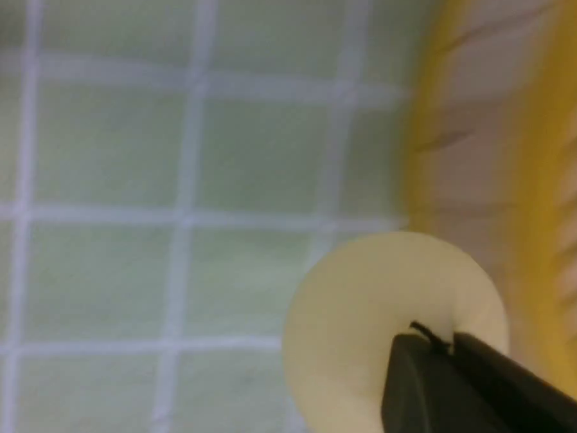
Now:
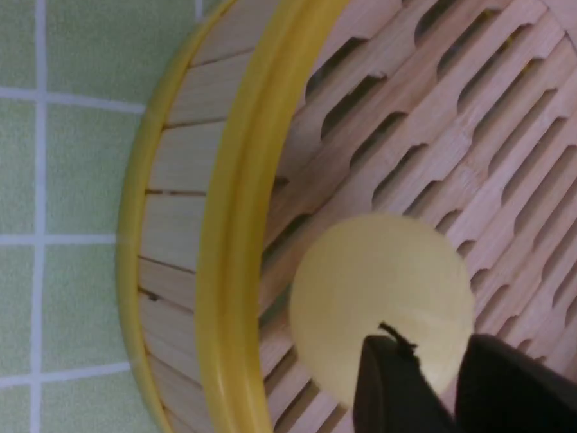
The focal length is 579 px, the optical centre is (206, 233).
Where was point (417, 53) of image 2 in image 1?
out of view
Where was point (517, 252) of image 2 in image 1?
out of view
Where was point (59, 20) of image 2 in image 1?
out of view
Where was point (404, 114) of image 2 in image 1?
out of view
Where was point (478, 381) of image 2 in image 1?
on the gripper
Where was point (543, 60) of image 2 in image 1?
out of view
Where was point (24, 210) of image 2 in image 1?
[333, 64]
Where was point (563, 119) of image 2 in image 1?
out of view
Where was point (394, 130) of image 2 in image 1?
out of view
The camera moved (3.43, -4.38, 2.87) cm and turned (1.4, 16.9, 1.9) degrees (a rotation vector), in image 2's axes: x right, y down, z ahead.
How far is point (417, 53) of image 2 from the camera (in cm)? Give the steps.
Match in image 1: out of view, so can't triangulate
Depth ≈ 20.1 cm
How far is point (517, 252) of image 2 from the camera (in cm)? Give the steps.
Match in image 1: out of view, so can't triangulate
Depth ≈ 23.2 cm
